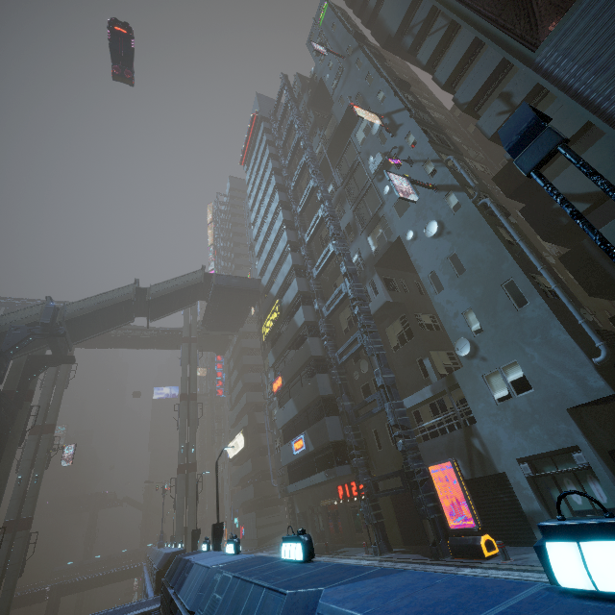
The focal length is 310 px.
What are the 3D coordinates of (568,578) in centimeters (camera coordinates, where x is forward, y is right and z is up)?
(216, 183, -191)

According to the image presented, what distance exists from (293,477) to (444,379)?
15738mm

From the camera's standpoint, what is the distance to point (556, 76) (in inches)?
423

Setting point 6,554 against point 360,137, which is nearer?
point 360,137

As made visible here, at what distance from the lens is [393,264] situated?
22.1 meters

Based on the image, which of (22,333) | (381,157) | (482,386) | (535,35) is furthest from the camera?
(535,35)

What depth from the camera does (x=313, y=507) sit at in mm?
27359

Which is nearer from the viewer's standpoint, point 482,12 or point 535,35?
point 535,35

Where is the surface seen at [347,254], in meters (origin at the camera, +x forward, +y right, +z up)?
(22.12, 2.87, 3.84)

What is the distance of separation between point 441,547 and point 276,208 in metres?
30.4

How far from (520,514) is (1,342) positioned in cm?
3672

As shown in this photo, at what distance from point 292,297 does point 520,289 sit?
57.1 ft

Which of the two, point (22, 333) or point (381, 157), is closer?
point (381, 157)

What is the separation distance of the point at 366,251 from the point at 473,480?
15.2 m

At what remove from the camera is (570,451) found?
11023mm

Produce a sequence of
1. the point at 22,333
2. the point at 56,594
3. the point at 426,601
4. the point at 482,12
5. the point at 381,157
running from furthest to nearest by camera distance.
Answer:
the point at 56,594 → the point at 482,12 → the point at 22,333 → the point at 381,157 → the point at 426,601

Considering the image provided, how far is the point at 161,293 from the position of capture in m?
32.3

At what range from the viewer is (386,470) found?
19.0 meters

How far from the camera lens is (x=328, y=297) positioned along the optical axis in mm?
27359

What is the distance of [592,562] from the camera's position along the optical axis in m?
2.06

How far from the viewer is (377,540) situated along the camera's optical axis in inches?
640

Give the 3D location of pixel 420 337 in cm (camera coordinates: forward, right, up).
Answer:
(1944, 714, -191)

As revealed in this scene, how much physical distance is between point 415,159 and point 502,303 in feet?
34.8
